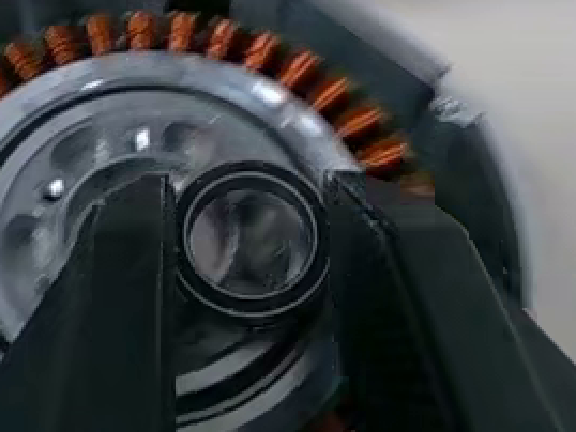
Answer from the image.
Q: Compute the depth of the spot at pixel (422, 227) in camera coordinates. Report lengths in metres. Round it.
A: 0.08 m.
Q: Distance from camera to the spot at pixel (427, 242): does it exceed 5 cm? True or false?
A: True.
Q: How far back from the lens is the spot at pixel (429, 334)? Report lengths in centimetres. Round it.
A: 7 cm.
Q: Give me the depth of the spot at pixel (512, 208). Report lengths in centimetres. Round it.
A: 11 cm.
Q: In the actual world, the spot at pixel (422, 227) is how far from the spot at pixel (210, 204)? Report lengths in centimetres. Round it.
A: 3 cm.
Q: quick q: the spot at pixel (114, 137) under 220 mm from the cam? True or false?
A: True.
